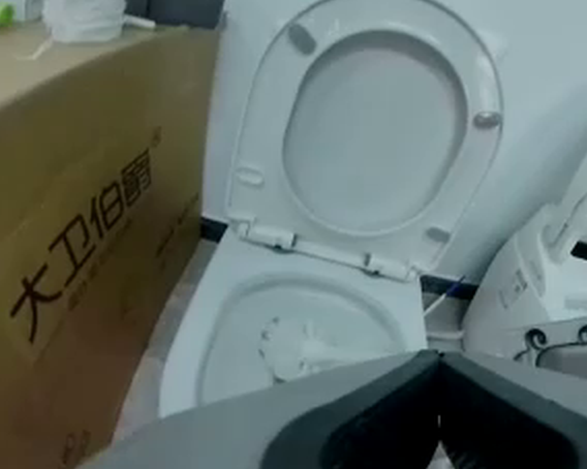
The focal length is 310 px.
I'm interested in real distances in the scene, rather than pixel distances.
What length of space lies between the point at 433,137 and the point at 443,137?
0.015 m

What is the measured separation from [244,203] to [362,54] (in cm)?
27.1

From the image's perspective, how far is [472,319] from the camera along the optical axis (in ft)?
2.727

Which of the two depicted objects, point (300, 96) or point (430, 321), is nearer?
point (300, 96)

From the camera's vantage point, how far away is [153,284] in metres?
0.756

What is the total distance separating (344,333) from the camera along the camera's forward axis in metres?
0.576

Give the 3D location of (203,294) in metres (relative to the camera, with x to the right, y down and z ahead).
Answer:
(-0.128, 0.083, 0.470)

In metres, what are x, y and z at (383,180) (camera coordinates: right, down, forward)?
(0.127, -0.079, 0.442)

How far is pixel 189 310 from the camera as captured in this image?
1.465 feet

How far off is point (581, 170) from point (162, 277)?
3.362ft

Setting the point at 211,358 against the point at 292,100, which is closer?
the point at 292,100

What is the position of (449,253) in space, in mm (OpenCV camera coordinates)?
(480, 67, 901)

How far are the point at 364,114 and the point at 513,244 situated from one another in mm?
618

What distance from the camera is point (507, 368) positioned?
0.259 feet

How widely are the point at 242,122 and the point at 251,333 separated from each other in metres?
0.342

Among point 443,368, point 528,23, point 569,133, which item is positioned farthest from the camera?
point 569,133

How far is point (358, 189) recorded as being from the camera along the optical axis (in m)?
0.458

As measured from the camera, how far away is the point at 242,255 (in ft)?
1.745

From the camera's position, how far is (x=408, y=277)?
0.515 m

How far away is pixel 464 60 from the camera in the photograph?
1.022 ft

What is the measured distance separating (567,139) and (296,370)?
2.700 feet

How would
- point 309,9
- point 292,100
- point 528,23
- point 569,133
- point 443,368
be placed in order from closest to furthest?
point 443,368 < point 309,9 < point 292,100 < point 528,23 < point 569,133

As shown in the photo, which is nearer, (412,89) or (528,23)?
(412,89)
